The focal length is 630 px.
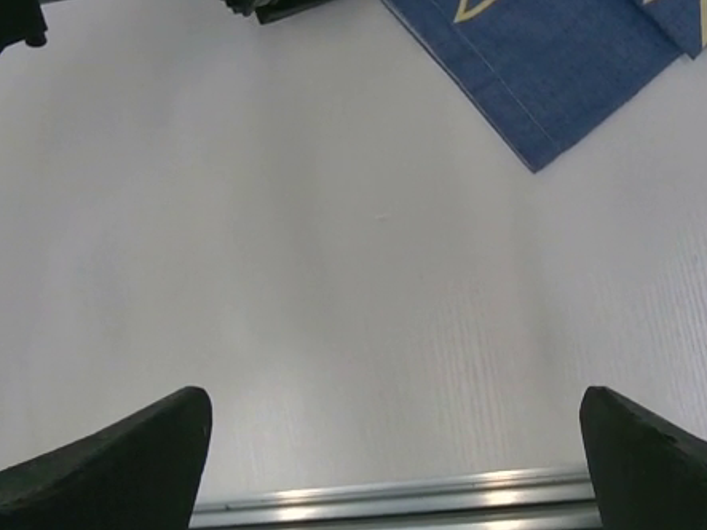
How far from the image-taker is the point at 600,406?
0.13 meters

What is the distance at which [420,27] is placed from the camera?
0.41m

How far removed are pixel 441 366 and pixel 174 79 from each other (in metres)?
0.29

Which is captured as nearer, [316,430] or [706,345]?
[706,345]

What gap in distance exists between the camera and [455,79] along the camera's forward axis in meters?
0.40

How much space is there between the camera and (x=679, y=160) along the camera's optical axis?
0.35m

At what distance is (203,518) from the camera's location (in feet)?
1.49

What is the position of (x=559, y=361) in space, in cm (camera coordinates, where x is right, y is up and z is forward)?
(12.5, -5.8, 36.7)

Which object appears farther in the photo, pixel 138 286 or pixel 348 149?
pixel 138 286

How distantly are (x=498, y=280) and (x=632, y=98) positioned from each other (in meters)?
0.13

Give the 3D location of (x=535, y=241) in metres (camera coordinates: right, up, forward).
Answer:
(0.111, 0.014, 0.376)

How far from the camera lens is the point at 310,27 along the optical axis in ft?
1.46

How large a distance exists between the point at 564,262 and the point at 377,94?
0.539 ft

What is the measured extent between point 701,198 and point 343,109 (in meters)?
0.23

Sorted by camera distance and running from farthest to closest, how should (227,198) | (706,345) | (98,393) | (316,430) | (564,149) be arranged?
1. (98,393)
2. (227,198)
3. (316,430)
4. (564,149)
5. (706,345)

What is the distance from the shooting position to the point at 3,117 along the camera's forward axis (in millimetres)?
545

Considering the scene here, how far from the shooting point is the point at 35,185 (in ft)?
1.73

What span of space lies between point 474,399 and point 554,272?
0.307 feet

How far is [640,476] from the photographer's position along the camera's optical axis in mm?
106

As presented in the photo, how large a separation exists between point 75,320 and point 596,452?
0.46 metres

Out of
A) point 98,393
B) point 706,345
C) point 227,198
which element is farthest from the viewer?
point 98,393

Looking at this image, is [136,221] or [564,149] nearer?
[564,149]

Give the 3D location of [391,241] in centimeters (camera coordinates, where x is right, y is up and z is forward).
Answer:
(2.5, 1.5, 41.0)
